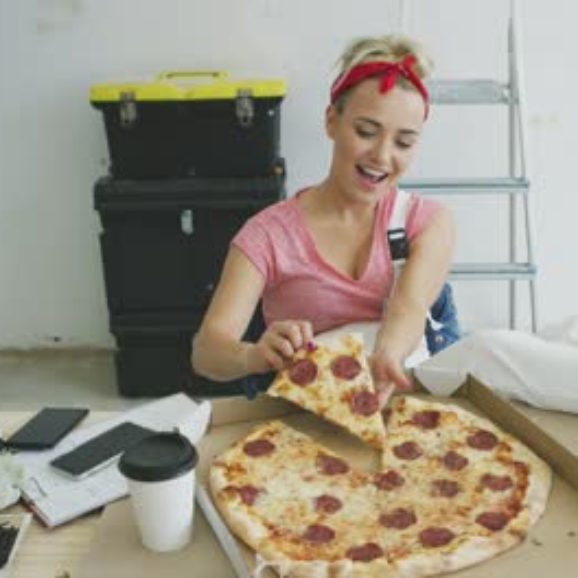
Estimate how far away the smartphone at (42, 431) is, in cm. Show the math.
Opposite edges: (5, 445), (88, 410)
Actual size parallel to the image plane ~ 14.2 cm
Apparent size = sqrt((88 - 5)**2 + (445 - 410)**2) = 90 px
Focal length ~ 870 px
Depth = focal length * actual size / apparent size = 870 * 14.2 / 90 = 137.3 cm
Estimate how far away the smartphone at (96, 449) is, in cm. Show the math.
Opposite edges: (61, 471), (143, 426)
Actual size parallel to the image plane ~ 13.8 cm
Apparent size = sqrt((143 - 61)**2 + (471 - 426)**2) = 94 px
Depth = focal length * actual size / apparent size = 870 * 13.8 / 94 = 127.7 cm
